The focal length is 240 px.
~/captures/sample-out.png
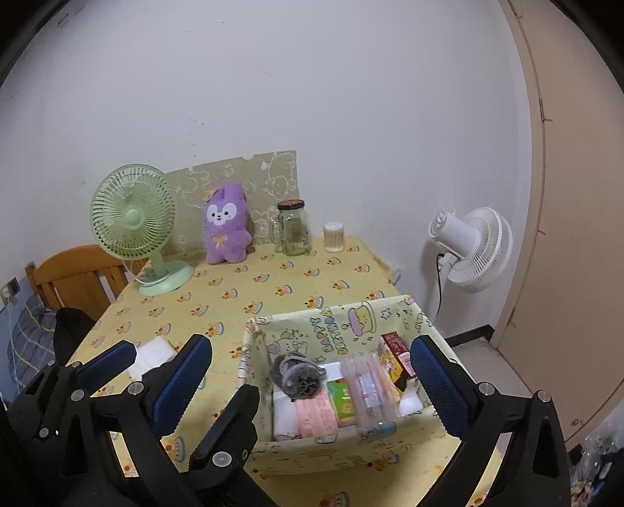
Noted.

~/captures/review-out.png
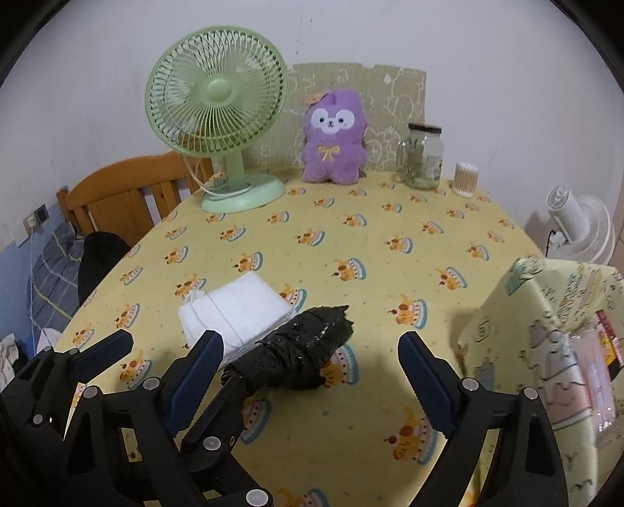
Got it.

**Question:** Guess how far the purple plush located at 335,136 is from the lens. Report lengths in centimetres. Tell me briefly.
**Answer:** It's 42.0cm away.

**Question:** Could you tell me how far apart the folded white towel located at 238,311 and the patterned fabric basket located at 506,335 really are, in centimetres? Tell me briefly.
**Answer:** Best guess: 19.1cm.

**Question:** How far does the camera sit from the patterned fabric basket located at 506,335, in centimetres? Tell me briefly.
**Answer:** It's 10.0cm away.

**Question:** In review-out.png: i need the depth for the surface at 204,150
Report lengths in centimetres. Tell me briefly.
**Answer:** Estimated at 30.6cm.

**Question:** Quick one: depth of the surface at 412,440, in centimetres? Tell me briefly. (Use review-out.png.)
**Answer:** Roughly 11.7cm.

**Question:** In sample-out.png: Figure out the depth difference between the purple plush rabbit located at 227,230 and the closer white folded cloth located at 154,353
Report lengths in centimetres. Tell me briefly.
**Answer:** The purple plush rabbit located at 227,230 is 30.2cm farther back.

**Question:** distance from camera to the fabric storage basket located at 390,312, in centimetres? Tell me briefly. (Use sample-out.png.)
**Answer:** Around 27.3cm.

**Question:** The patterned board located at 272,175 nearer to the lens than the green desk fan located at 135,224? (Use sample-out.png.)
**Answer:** Nope.

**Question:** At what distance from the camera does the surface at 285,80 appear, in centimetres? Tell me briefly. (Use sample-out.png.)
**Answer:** It's about 52.7cm away.

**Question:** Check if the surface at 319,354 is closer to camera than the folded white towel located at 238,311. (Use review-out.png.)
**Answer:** Yep.

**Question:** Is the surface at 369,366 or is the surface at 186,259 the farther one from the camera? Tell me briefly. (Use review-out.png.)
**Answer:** the surface at 186,259

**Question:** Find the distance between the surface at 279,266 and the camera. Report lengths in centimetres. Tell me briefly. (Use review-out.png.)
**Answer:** Looks like 27.0cm.

